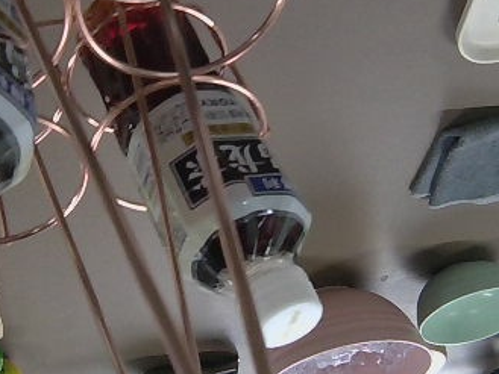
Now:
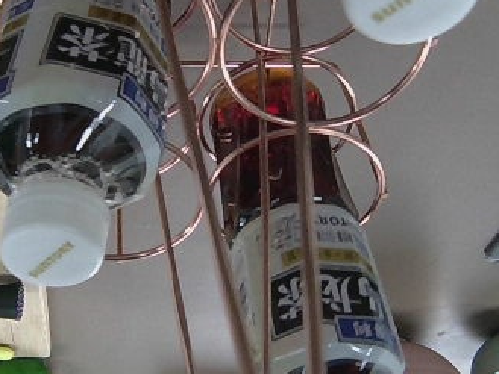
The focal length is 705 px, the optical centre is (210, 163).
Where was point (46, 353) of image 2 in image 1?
out of view
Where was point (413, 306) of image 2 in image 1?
[352, 252]
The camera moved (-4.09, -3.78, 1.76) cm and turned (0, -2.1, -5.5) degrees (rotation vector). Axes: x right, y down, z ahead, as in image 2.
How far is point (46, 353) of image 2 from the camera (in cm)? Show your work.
In image 1: out of view, so can't triangulate
Depth ≈ 73.3 cm
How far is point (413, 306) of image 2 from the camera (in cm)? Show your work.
In image 1: (352, 252)
Lens distortion: small
Corrected for the turn = (352, 252) rotated by (0, 2.1, 5.5) degrees = (370, 267)
Disparity in x = 370 − 413 = -43 px
Pixels from centre = 370 − 210 = 160 px
Depth = (focal length × move right − pixels from centre × move ahead) / disparity = (705 × (-4.09) − 160 × 1.76) / (-43) = (-2883.45 − 281.6) / (-43) = -3165.05 / (-43) = 73.6 cm
